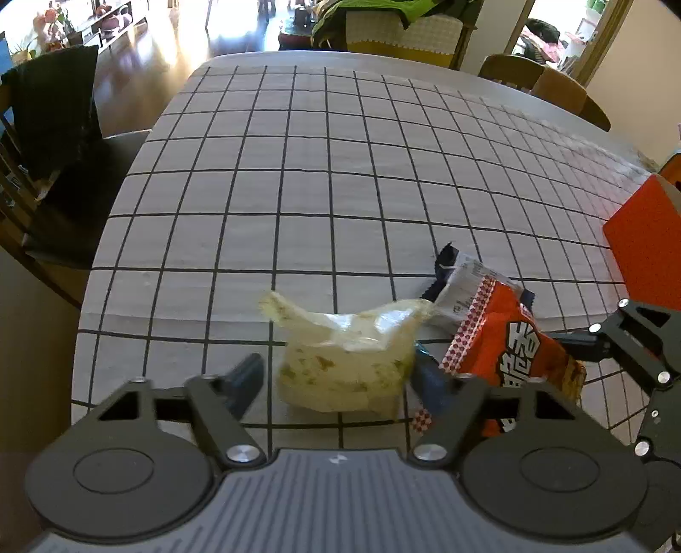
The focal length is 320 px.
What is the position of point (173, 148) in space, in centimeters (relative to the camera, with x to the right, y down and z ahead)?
(-15.0, -12.3, 24.4)

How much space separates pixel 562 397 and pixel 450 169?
249 mm

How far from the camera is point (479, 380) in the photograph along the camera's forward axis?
0.300 ft

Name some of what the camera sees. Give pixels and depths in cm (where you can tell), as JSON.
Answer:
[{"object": "pale yellow bag", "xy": [349, 362], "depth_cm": 12.6}, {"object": "checked tablecloth", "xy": [297, 179], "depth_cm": 24.0}, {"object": "orange-red box", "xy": [647, 251]}]

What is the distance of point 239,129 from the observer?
263mm

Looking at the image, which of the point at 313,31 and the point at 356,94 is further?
the point at 313,31

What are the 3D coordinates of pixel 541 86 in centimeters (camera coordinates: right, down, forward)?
(50.6, -49.0, 55.7)

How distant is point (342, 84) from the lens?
0.325 meters

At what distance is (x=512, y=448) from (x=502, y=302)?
0.131 meters

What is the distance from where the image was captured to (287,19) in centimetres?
189.7

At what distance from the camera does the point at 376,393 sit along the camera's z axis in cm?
13.0

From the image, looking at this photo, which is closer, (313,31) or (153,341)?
(153,341)

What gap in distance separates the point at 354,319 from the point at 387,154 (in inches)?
7.57

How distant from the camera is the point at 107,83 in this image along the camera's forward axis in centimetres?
163.0

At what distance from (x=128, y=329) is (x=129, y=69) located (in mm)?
2870

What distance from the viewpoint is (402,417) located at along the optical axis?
168 millimetres

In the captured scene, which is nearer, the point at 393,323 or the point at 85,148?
the point at 393,323

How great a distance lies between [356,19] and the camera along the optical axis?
4.040ft
